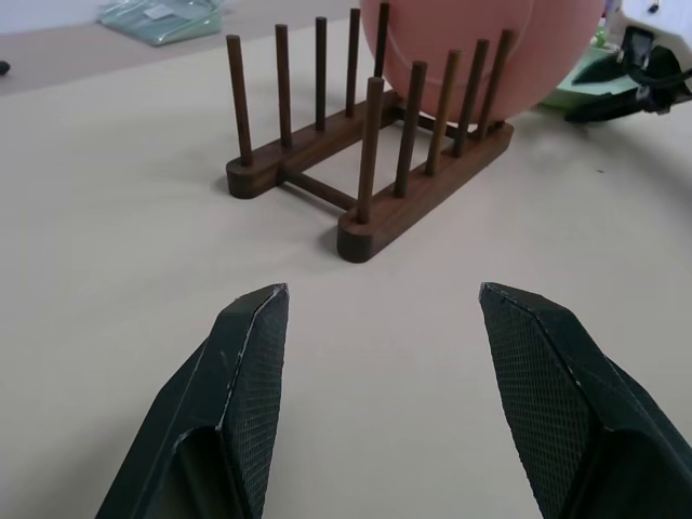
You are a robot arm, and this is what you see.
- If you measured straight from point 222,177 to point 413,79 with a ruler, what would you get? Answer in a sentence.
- The actual distance between point 222,177 and point 413,79 is close to 14.9cm.
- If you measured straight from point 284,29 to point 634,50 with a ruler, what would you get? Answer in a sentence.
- The actual distance between point 284,29 and point 634,50 is close to 25.5cm.
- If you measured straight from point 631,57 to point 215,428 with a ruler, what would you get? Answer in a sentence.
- The actual distance between point 631,57 and point 215,428 is close to 38.2cm.
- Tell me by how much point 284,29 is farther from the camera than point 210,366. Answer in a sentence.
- Compared with point 210,366, point 284,29 is farther from the lens by 18.9cm.
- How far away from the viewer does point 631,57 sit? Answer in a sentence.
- In this image, the depth of point 631,57 is roughly 31.1cm.
